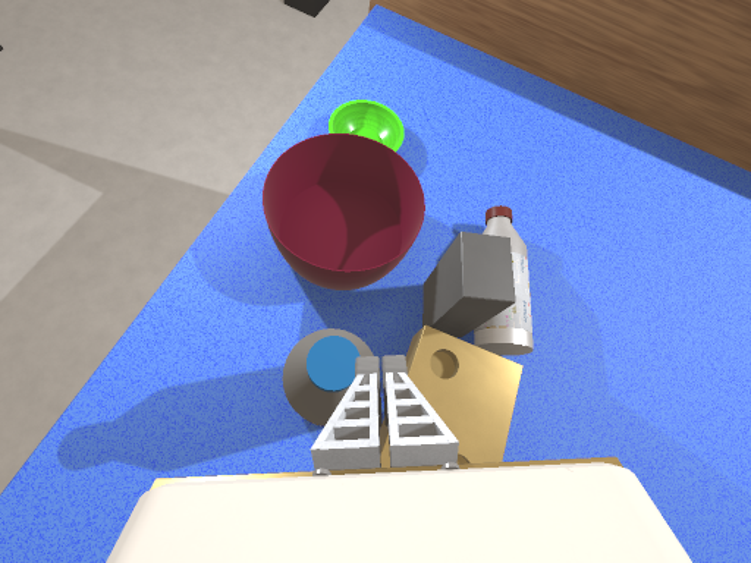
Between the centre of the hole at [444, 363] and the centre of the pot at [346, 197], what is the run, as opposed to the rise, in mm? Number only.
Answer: 182
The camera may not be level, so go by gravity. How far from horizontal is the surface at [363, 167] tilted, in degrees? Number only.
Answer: 82
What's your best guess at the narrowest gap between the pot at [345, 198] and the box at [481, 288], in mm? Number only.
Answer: 31
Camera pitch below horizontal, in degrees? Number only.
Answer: 67
